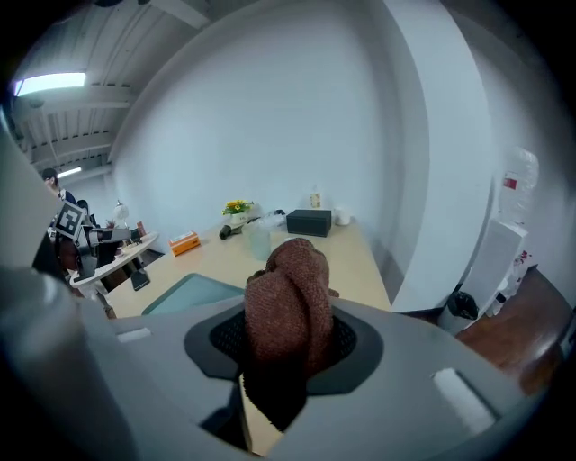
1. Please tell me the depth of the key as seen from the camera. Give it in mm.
Key not visible.
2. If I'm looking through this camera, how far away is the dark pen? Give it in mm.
Not in view.
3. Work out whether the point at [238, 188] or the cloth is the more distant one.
The point at [238, 188].
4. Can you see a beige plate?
No.
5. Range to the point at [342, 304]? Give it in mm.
81mm.
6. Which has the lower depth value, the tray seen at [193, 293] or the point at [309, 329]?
The point at [309, 329].
